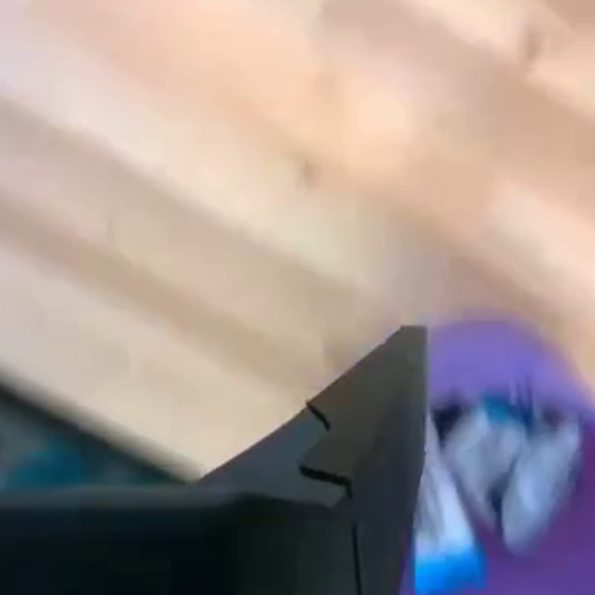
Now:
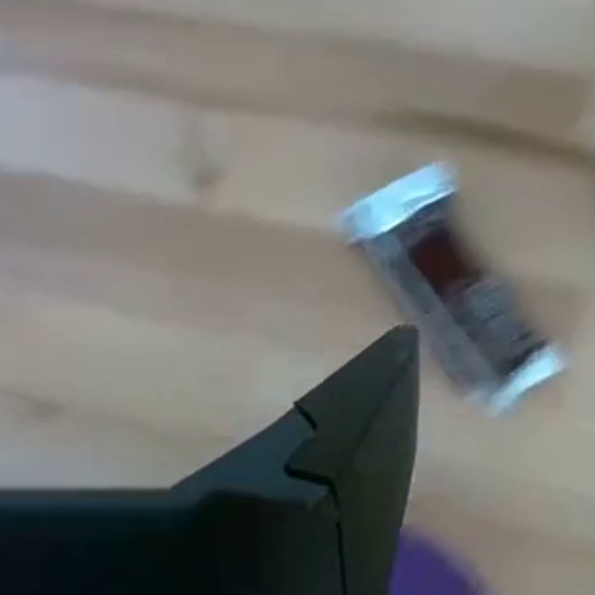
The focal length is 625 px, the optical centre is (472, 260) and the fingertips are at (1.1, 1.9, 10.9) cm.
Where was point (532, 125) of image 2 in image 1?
out of view
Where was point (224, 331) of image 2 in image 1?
[491, 160]
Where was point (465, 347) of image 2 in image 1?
out of view
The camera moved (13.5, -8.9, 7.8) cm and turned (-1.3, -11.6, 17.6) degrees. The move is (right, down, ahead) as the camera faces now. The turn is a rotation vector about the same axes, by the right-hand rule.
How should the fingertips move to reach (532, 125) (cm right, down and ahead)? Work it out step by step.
In image 1: out of view, so can't triangulate
Depth ~ 17.6 cm
Right of the camera = (x - centre x) * depth / focal length = (532 - 472) * 17.6 / 625 = 1.7 cm
Down from the camera = (y - centre y) * depth / focal length = (125 - 260) * 17.6 / 625 = -3.8 cm
Offset = (right, down, depth) - fingertips = (1.7, -3.8, 17.6) - (1.1, 1.9, 10.9) = (0.6, -5.7, 6.7) cm
Is that point where the fingertips would close? no
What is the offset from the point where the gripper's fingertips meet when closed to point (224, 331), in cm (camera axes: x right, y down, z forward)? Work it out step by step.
In image 1: (491, 160)
Lens distortion: small
With the camera's turn undone = (491, 160) rotated by (1.3, 11.6, -17.6) degrees = (584, 122)
Disparity in x = 584 - 224 = 360 px
Pixels from centre = 584 - 472 = 112 px
Depth = (focal length * move right - pixels from centre * move ahead) / disparity = (625 * 13.5 - 112 * 7.8) / 360 = (8437.5 - 873.6) / 360 = 7563.9 / 360 = 21.0 cm
Right of the camera = (x - centre x) * depth / focal length = (224 - 472) * 21.0 / 625 = -8.3 cm
Down from the camera = (y - centre y) * depth / focal length = (331 - 260) * 21.0 / 625 = 2.4 cm
Offset = (right, down, depth) - fingertips = (-8.3, 2.4, 21.0) - (1.1, 1.9, 10.9) = (-9.4, 0.5, 10.1) cm
Is that point where the fingertips would close? no
